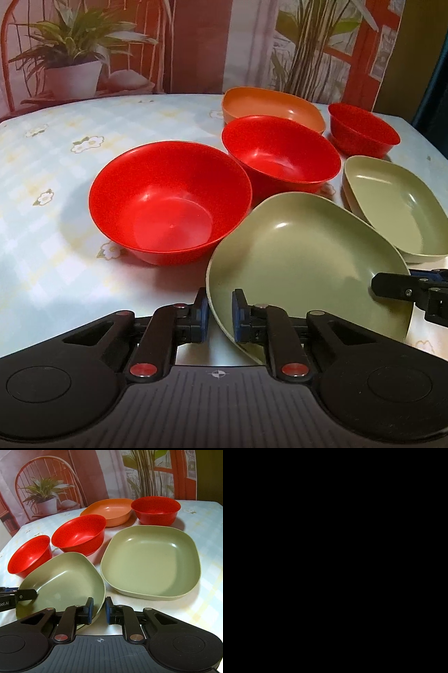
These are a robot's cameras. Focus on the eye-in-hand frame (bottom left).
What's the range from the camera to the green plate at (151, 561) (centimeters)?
20.5 cm

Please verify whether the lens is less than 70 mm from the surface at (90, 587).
no

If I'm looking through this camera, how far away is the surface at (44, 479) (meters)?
0.479 m

